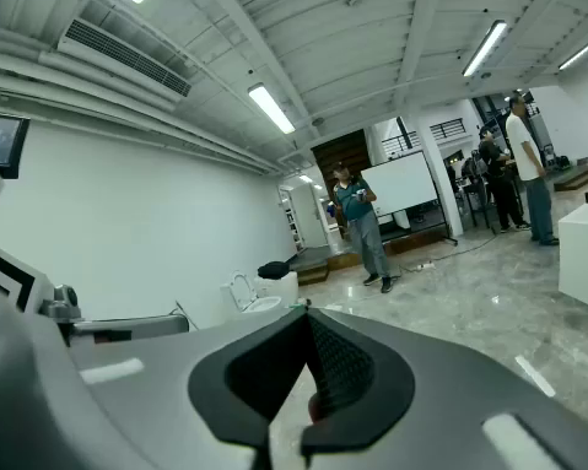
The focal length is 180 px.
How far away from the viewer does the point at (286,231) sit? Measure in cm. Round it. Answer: 416 cm
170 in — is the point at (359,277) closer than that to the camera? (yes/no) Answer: yes
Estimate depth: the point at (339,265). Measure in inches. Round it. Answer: 112 in
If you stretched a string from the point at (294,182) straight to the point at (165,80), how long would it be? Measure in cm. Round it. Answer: 341 cm
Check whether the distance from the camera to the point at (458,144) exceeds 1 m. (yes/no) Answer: yes
